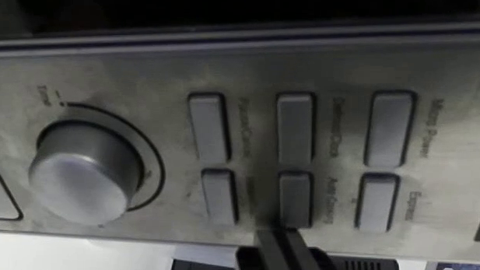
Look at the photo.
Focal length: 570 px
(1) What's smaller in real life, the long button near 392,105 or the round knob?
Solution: The long button.
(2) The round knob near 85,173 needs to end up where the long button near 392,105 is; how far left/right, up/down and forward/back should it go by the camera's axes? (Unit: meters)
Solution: Right by 0.072 metres, up by 0.014 metres and back by 0.024 metres.
